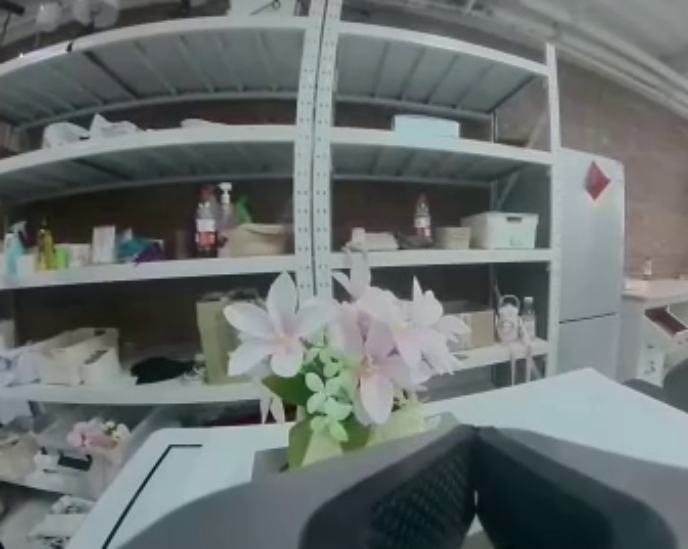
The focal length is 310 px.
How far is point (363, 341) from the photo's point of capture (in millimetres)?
202

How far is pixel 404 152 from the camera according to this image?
3.719 ft

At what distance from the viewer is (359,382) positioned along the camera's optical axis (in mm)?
190

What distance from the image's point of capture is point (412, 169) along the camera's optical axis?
1.47m

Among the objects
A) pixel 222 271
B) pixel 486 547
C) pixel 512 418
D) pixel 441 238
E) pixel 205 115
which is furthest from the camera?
pixel 205 115

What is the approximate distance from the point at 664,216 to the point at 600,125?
112.4 cm

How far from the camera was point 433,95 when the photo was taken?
1.48 meters

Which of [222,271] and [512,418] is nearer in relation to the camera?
[512,418]

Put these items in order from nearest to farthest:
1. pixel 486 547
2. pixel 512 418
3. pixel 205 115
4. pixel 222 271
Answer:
pixel 486 547, pixel 512 418, pixel 222 271, pixel 205 115

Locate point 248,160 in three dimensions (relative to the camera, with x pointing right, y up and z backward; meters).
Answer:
(-0.411, 0.462, -1.316)

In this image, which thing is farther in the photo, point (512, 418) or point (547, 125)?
point (547, 125)

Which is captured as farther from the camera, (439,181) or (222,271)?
(439,181)

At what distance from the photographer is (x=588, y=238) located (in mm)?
1143

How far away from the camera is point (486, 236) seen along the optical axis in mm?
1098

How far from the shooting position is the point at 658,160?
5.636 ft

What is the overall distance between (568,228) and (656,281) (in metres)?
1.69

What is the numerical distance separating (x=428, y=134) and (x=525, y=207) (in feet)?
2.18

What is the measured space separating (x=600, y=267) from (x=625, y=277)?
116.4 cm

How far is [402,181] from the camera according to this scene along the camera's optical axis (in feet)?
5.50

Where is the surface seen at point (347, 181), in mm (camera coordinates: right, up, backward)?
(2, 495, -1668)

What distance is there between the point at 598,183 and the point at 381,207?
45.40 inches

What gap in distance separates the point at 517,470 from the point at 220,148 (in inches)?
49.41

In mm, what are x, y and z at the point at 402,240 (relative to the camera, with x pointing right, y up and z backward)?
(218, 131, -1181)
